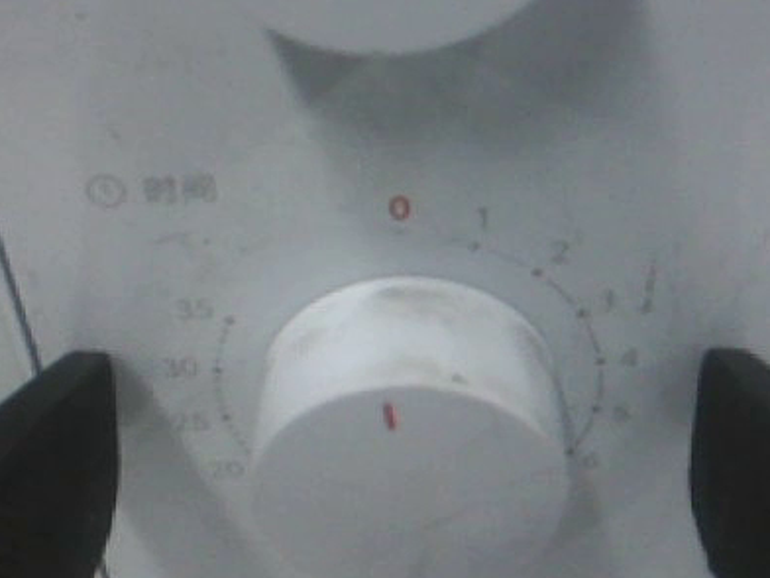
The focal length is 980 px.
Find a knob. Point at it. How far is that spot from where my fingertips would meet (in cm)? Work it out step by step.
Where the fingertips would meet: at (406, 419), depth ≈ 12.0 cm
Knob: at (411, 476), depth ≈ 10.8 cm
Forward = object depth − fingertip depth = 10.8 − 12.0 = -1.2 cm
Right of the fingertips ≈ 0.0 cm
Down from the fingertips ≈ 0.3 cm
Total distance = √(forward² + right² + down²) = √((-1.2)² + 0.0² + 0.3²) = 1.2 cm
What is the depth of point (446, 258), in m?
0.112
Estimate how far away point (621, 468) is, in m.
0.131
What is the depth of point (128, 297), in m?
0.116
